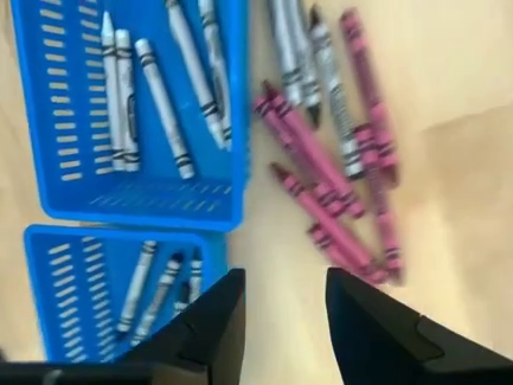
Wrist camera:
> Would the magenta crayon @ column 348, row 244 have a bigger row number than the pink crayon @ column 292, row 117 in an image array where row 0 is the top?
Yes.
> If the picture loses rows of pixels from its bottom, does the magenta crayon @ column 348, row 244 outlast the pink crayon @ column 292, row 117?
No.
